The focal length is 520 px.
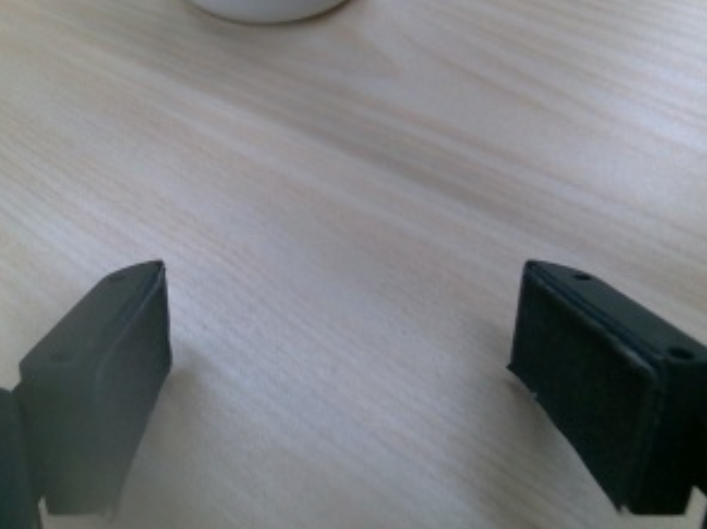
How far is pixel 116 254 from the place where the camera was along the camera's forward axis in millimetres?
121

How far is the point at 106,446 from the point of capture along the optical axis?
0.212 ft

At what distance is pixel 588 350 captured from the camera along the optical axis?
7.8 centimetres

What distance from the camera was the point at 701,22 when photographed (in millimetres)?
179

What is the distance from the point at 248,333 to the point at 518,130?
3.70 inches

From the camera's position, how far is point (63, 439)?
62 millimetres

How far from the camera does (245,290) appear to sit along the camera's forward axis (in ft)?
0.391

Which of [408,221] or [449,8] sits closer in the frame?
[408,221]

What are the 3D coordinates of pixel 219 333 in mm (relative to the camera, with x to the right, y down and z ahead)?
(-30, 15, 114)

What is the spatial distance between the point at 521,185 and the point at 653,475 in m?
0.084

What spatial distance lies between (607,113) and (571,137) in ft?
0.051

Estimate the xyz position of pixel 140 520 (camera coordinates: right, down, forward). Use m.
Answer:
(-0.040, 0.049, 0.094)

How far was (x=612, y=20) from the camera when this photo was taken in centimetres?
17.7

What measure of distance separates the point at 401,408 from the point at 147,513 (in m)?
0.054

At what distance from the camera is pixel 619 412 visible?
0.073 metres

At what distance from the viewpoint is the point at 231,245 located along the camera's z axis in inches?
4.92

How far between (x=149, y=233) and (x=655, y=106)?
0.477ft

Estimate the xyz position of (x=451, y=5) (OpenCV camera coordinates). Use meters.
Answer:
(0.032, -0.086, 0.177)

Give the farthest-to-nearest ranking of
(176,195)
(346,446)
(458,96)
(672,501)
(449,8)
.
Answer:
(449,8) > (458,96) > (176,195) > (346,446) > (672,501)

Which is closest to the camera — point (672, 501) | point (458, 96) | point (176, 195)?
point (672, 501)

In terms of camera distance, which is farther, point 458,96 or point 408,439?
point 458,96

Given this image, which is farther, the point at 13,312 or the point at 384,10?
the point at 384,10

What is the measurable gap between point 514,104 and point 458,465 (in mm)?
103
